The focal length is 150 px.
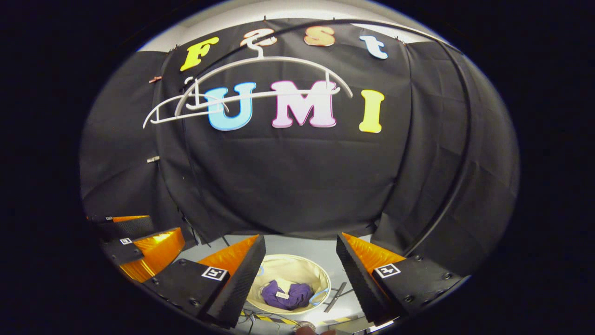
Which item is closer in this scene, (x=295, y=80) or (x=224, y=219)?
(x=295, y=80)

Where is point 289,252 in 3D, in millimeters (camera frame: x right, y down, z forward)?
(-67, 711, 984)

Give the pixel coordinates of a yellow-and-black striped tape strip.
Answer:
(288, 321)

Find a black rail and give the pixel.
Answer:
(469, 129)

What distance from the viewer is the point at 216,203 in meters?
0.96

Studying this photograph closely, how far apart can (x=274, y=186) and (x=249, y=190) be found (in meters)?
0.17

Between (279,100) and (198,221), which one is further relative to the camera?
(198,221)

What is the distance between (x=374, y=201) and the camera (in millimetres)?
1046

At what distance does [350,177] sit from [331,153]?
0.23 m

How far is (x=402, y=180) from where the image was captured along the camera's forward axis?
2.983 ft

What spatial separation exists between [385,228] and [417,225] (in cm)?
33.3

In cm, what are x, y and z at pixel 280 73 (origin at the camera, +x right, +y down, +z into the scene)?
(-9.6, -59.5, 63.0)

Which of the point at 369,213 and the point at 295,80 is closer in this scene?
the point at 295,80

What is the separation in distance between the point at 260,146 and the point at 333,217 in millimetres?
783

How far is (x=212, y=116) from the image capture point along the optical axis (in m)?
0.70

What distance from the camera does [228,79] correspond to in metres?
0.61

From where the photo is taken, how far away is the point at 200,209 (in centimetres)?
94.9

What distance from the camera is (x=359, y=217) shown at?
3.663 ft

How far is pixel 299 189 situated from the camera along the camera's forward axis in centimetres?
93.5
